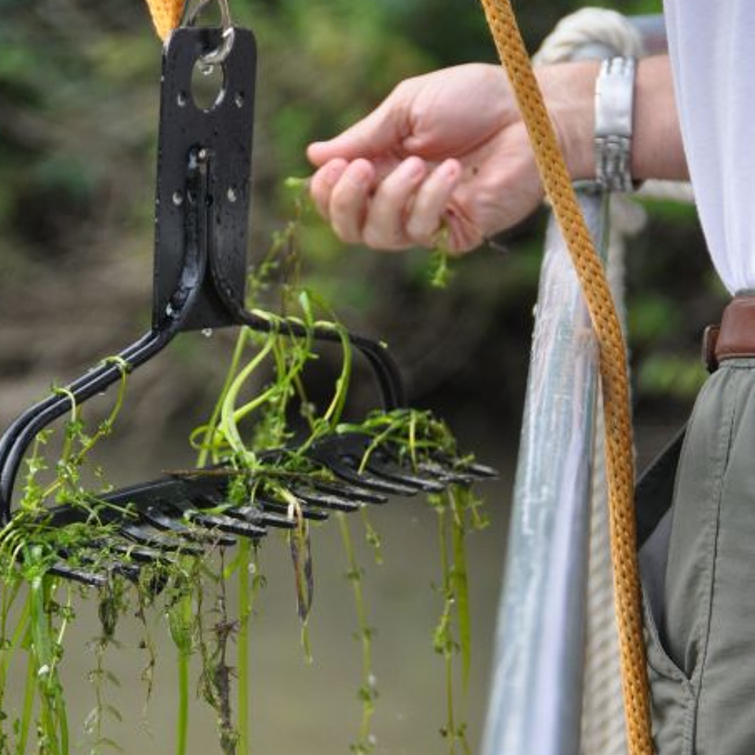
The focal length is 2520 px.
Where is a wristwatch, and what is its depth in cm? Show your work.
Pixel: (614, 124)
Edge pixels: (612, 190), (617, 57)
Size in the image = √((617 − 612)² + (190 − 57)²) = 133 px
True size ≈ 8.1 cm
Distance = focal length × true size ÷ size in the image = 2520 × 8.1 ÷ 133 = 153.5 cm
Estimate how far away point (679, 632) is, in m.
1.294
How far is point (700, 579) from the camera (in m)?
1.275
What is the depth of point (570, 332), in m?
1.263
